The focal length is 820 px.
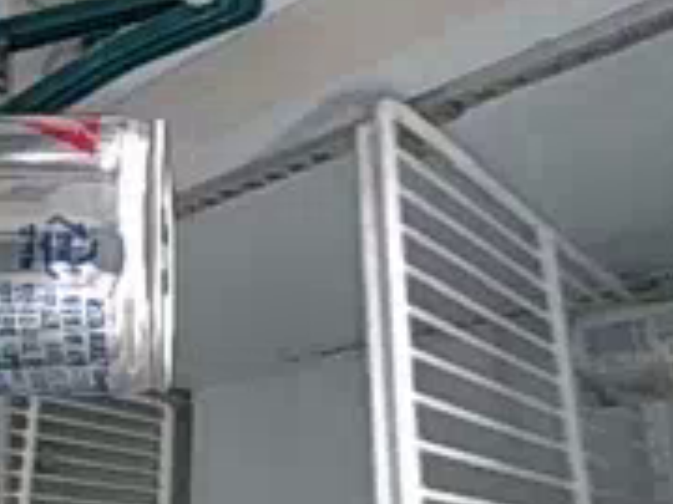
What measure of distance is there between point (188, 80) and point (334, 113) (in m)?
0.065

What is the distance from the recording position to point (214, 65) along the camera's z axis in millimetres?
338

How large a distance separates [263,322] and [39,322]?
1.649ft

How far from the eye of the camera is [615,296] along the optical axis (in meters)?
0.557

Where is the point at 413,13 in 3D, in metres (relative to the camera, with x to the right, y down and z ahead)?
(0.026, -0.087, 0.302)

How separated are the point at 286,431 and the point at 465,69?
1.596ft

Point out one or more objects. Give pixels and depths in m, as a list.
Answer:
- silver metal can (57,255): 0.129 m

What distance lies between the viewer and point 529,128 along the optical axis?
0.378m

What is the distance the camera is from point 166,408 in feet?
2.650

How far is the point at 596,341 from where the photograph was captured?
0.432 m

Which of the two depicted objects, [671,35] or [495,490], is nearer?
[671,35]

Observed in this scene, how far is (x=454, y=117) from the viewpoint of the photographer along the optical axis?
1.190ft

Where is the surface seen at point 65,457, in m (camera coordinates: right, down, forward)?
(-0.243, 0.185, 0.699)

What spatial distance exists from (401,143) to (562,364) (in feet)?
0.489

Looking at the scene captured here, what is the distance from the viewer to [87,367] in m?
0.136

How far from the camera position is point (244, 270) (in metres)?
0.528

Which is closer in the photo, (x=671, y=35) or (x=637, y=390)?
(x=671, y=35)

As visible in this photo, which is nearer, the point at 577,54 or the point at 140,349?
the point at 140,349
